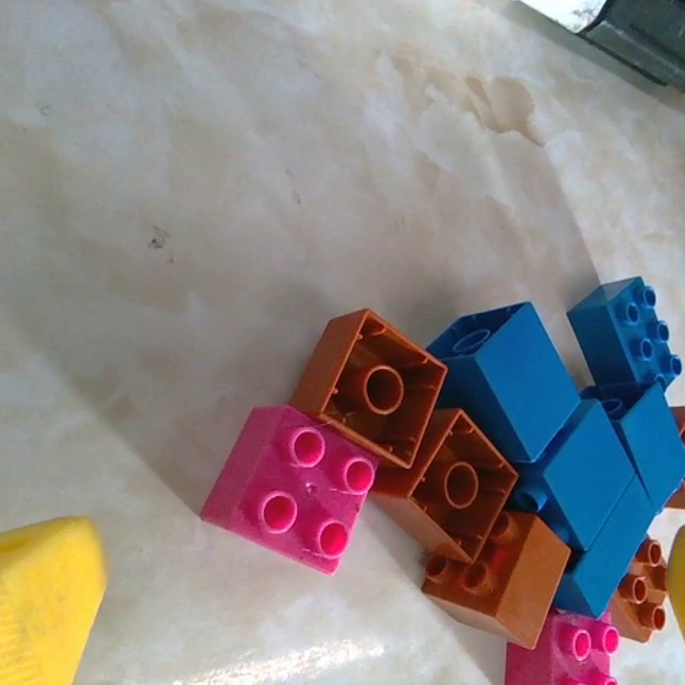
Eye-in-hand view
(1) Suppose the image were accidentally flipped horizontally. Would the blue brick at <508, 378> then show up to the left or right of the magenta brick at <290, 491>?
Solution: left
(2) Which way should a wrist camera swing, left or right, to re-center its view from the magenta brick at <290, 491> to the blue brick at <508, 378>?
Solution: right
